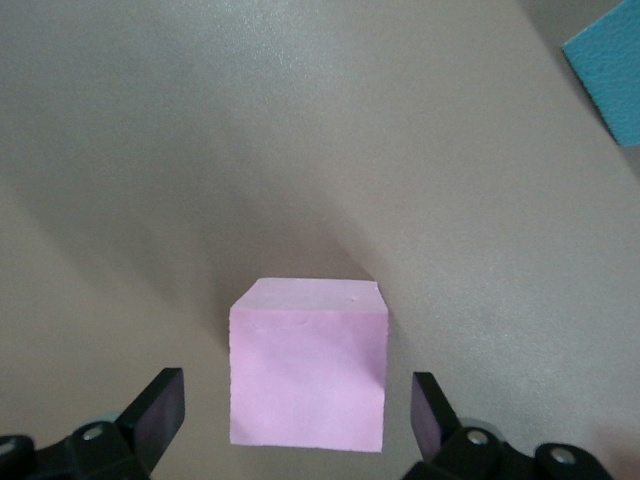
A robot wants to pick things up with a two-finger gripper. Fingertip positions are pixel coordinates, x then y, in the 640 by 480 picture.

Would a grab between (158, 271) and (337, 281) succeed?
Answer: No

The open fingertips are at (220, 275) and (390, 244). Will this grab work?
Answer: No

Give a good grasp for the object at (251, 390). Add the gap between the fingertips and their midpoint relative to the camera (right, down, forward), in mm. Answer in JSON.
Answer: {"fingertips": [[225, 347], [404, 355]], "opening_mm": 85, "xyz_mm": [-5, 51, 183]}

